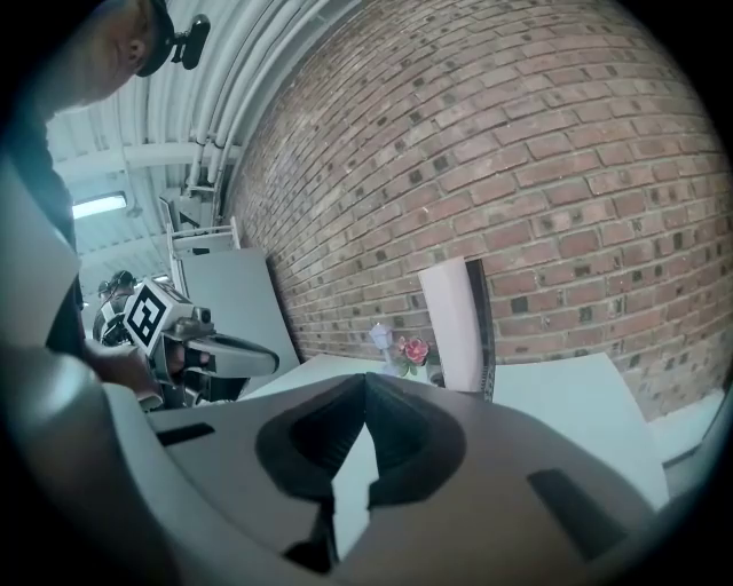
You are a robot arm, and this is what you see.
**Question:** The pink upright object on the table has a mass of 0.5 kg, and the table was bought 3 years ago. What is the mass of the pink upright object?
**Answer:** 0.5 kg

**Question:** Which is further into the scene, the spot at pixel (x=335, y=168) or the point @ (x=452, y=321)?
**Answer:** spot at pixel (x=335, y=168)

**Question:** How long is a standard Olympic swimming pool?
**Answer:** 50 metres

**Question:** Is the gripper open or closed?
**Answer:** Nearly closed, tips together

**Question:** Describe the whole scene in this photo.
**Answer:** A gripper with dark fingertips reaches toward a white table that stands against a red brick wall. On the table are a pink and black upright object, a reddish-pink flower and a small pale lantern-shaped item. On the left, a person wearing a cap leans in near another handheld device with a black and white square marker, and someone else is visible in the background.

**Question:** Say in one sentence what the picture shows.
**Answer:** It shows a fisheye view from a gripper over a white table by a brick wall, with a few items on the table and a person on the left.

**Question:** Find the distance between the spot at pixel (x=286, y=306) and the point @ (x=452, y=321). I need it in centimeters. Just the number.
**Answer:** 110.9

